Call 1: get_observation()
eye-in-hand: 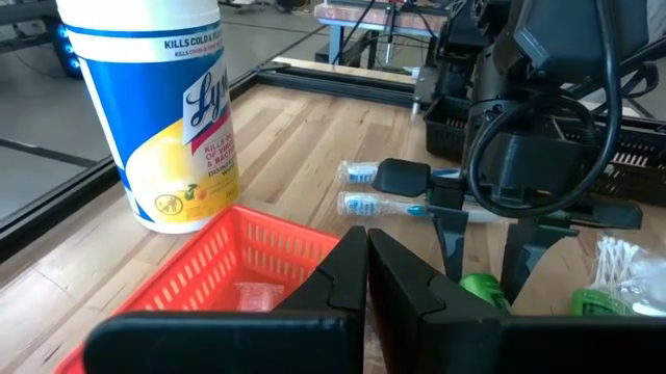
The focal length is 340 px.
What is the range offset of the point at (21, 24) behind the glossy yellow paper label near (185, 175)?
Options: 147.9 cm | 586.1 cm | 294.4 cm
294.4 cm
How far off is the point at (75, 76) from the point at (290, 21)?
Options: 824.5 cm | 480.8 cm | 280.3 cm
280.3 cm
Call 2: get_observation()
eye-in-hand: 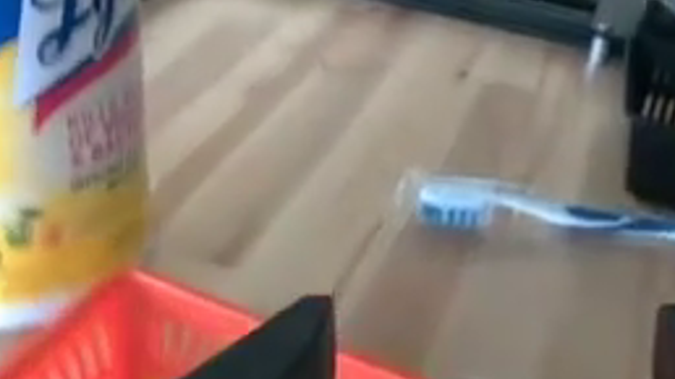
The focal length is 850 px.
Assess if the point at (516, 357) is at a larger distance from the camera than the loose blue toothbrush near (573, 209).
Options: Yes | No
No
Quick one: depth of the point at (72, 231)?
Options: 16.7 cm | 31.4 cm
31.4 cm
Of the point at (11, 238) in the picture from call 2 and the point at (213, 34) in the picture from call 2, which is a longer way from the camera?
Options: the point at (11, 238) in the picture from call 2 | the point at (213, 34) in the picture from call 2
the point at (213, 34) in the picture from call 2
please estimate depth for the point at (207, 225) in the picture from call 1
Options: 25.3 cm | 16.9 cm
25.3 cm
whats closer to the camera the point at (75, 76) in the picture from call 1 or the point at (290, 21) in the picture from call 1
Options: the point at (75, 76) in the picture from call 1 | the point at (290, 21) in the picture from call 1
the point at (75, 76) in the picture from call 1
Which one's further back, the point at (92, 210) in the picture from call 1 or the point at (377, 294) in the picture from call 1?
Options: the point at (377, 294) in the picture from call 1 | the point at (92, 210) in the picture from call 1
the point at (92, 210) in the picture from call 1
